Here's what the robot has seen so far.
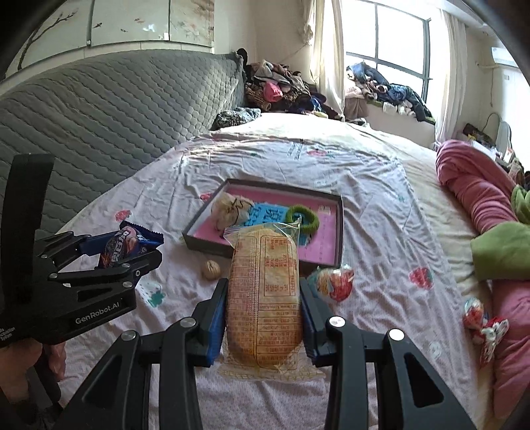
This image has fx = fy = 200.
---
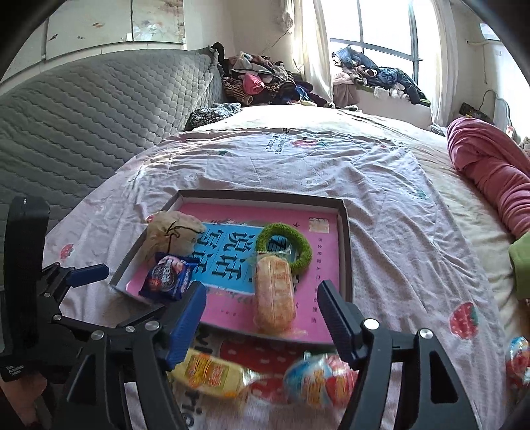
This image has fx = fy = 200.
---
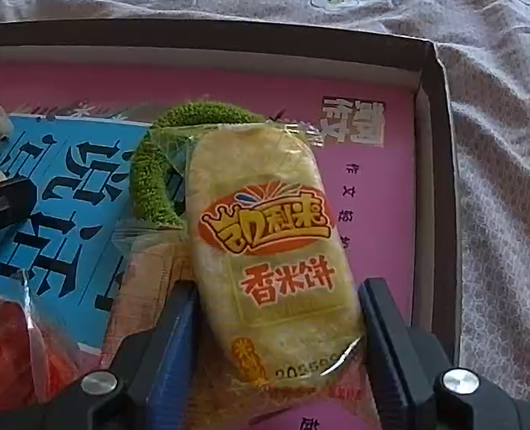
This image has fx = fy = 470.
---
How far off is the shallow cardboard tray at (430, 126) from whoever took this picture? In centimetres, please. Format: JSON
{"value_cm": 19.8}
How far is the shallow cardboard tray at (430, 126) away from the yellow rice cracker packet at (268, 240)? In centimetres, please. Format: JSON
{"value_cm": 11.8}
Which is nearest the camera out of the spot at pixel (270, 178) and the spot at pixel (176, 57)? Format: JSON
{"value": "spot at pixel (270, 178)"}
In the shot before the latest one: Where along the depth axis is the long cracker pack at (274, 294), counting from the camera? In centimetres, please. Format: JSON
{"value_cm": 19.8}
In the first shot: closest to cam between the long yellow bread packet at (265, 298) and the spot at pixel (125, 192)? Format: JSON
{"value": "long yellow bread packet at (265, 298)"}
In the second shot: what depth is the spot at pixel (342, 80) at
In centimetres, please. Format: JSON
{"value_cm": 174.1}
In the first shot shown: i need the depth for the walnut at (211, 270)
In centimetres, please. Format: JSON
{"value_cm": 33.5}
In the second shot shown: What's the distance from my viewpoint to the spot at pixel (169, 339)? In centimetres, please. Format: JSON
{"value_cm": 6.8}
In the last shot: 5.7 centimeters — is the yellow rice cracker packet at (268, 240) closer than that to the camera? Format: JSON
{"value": false}
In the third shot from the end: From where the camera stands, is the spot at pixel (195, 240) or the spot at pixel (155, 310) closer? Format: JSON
{"value": "spot at pixel (155, 310)"}
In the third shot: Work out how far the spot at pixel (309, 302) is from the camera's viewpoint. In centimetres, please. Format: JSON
{"value_cm": 10.9}
